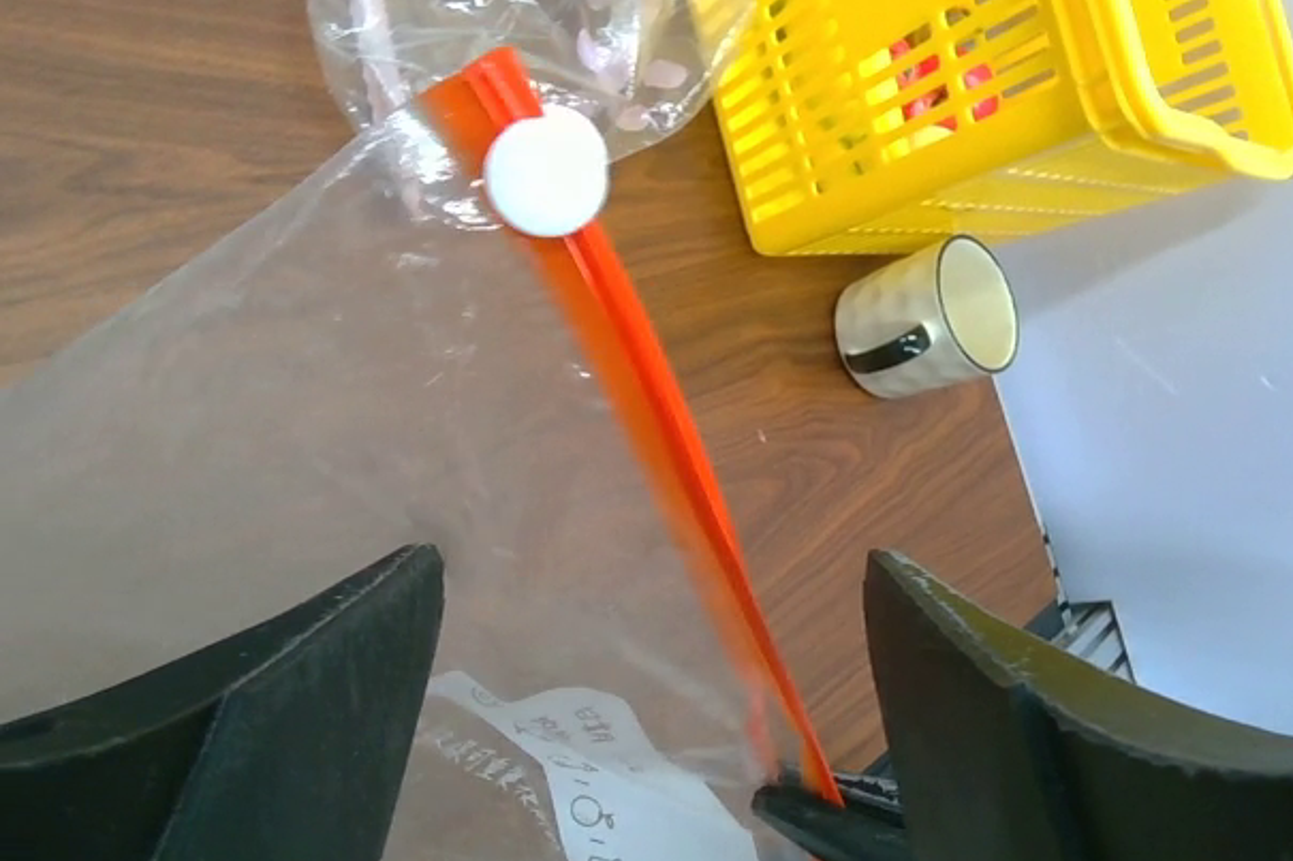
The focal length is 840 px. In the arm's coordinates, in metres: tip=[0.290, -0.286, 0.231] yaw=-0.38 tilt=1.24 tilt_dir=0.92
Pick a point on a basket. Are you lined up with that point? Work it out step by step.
Basket: at (947, 71)
Spot straight below the gripper: (308, 631)
Error right in the picture ≈ 0.195 m
Error up in the picture ≈ 0.247 m
Picture right, in the arm's axes = (cos(yaw), sin(yaw)) = (cos(-0.38), sin(-0.38)) = (0.929, -0.371)
Picture up, in the arm's axes = (-sin(yaw), cos(yaw)) = (0.371, 0.929)
Move = error right × picture right + error up × picture up = 0.195 × (0.929, -0.371) + 0.247 × (0.371, 0.929) = (0.273, 0.157) m
Goal = tip + move = (0.290, -0.286) + (0.273, 0.157) = (0.563, -0.129) m
Length of the move = √(0.273² + 0.157²) = 0.315 m
Lined up (within 0.02 m)? 0.315 ≥ 0.02, so no
